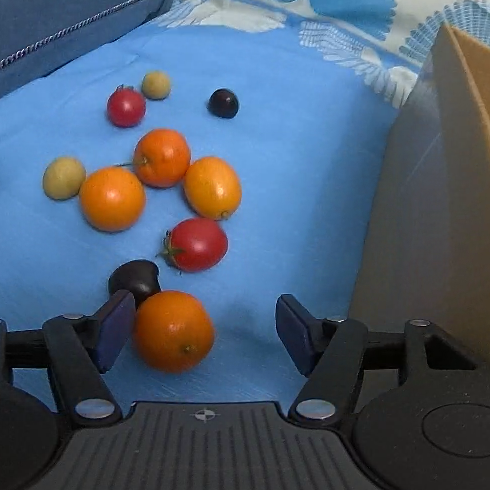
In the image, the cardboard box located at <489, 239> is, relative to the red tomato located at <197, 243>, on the right.
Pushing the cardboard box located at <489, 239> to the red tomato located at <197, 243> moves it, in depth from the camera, farther
